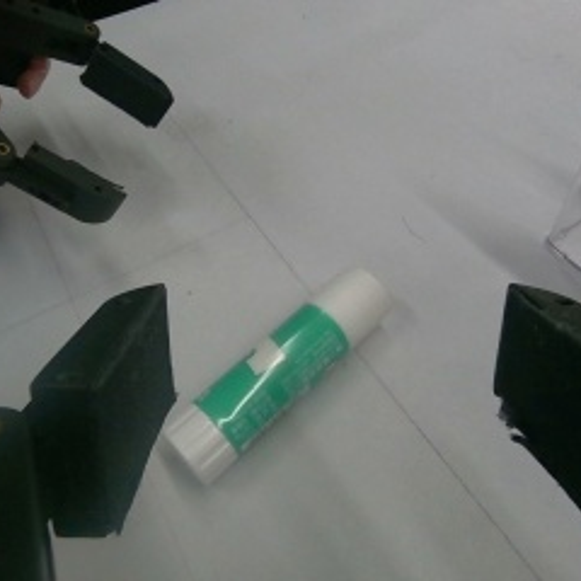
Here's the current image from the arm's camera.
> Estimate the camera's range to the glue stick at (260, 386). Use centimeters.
17.7 cm
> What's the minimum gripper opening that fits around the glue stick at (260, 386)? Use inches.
0.9 in
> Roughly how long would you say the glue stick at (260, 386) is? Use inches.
3.7 in
